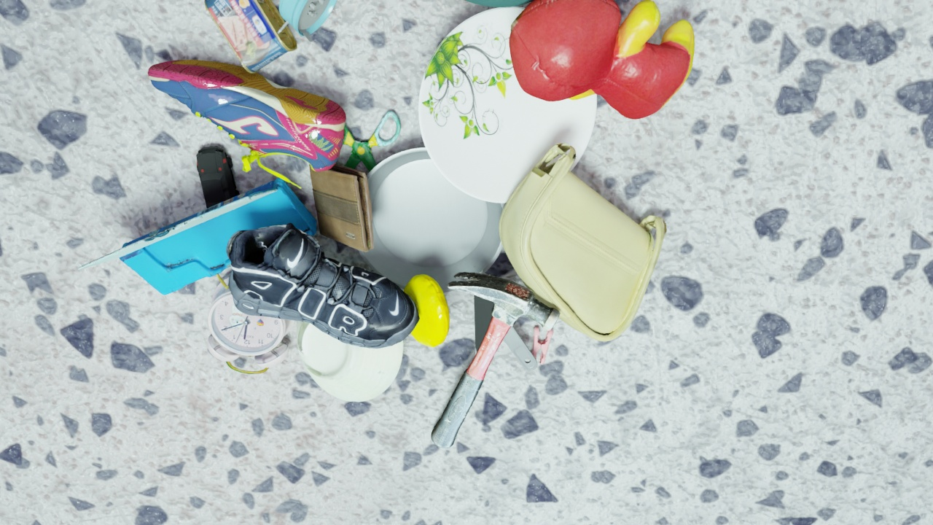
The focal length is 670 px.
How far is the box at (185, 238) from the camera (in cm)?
84.6
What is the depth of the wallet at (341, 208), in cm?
84.5
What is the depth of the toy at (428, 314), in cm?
86.1
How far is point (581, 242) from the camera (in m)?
0.808
